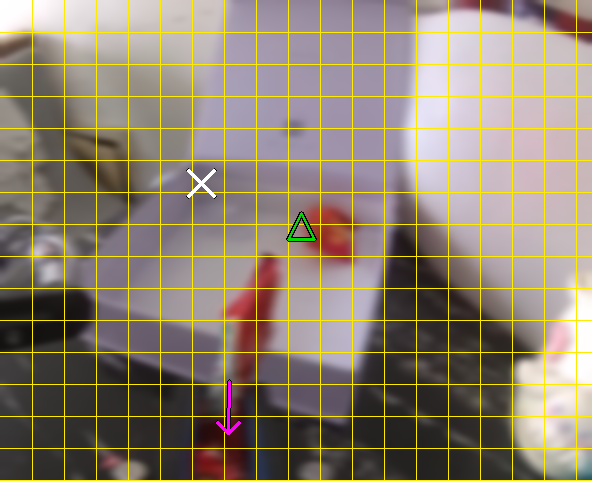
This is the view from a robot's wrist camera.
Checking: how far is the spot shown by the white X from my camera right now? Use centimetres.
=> 44.6
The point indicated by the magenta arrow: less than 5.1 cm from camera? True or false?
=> false
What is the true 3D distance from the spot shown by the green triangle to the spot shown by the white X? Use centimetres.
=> 12.3
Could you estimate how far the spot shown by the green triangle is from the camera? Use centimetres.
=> 42.6
